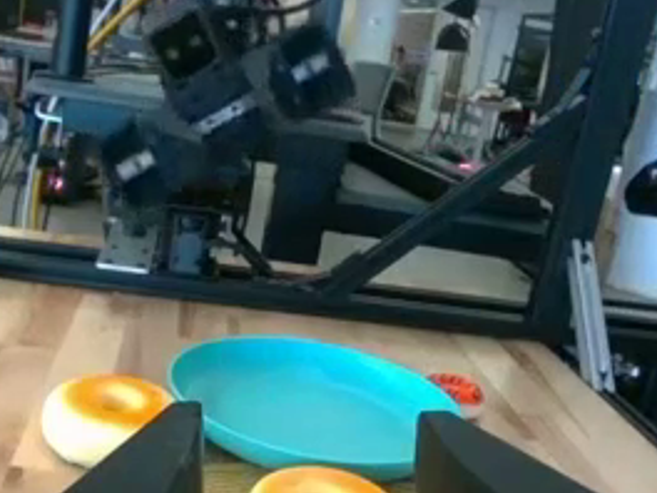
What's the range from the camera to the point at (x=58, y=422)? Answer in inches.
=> 14.9 inches.
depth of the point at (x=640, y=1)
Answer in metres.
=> 0.725 metres.
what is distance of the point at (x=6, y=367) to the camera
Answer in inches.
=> 17.0 inches.
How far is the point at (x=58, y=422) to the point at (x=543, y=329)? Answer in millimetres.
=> 468 millimetres.
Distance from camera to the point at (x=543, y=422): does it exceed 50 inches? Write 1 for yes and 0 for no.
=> 0
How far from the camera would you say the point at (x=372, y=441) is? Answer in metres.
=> 0.444 metres.
